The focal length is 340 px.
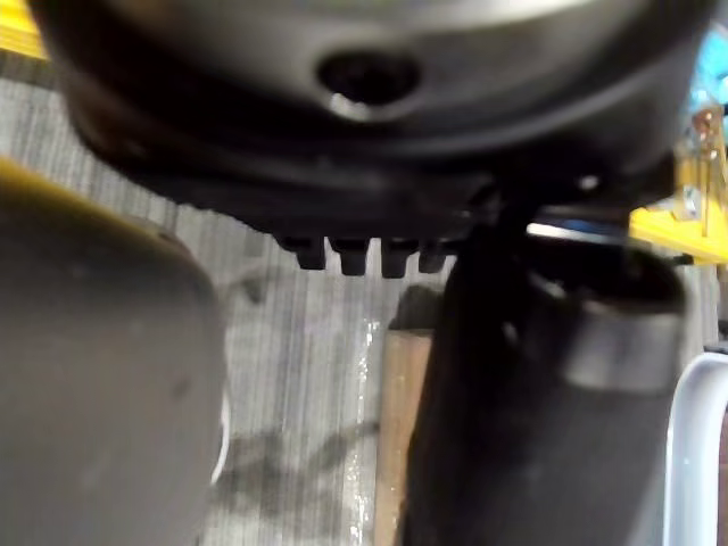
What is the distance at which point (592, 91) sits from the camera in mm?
43

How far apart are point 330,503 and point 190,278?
0.77 meters

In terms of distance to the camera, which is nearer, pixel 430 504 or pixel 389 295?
pixel 430 504

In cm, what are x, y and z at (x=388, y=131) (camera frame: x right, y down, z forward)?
(0.1, -2.2, 4.7)

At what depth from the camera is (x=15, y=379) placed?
3.5cm

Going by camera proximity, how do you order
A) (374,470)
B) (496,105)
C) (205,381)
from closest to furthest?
(496,105), (205,381), (374,470)

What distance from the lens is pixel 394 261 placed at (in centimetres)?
12.0

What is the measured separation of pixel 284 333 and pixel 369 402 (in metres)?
0.24

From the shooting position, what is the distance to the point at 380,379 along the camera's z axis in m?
0.74

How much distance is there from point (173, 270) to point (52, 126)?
65.2 centimetres

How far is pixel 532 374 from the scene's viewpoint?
0.162ft

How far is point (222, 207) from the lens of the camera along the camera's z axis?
63mm

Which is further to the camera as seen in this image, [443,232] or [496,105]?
[443,232]

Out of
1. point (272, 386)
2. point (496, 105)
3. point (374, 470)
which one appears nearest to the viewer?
point (496, 105)

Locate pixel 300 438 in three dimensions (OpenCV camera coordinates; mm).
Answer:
(-153, 283, 670)

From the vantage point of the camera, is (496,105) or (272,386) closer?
(496,105)

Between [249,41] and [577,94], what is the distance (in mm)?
41

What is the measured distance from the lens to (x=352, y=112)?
0.05 metres

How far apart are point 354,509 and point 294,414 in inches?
10.07

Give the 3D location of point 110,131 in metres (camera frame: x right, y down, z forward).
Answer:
(-0.039, -0.024, 0.049)

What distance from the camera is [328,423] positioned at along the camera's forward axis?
0.69 metres

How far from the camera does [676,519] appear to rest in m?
0.24

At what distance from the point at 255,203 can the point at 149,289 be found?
0.074 ft
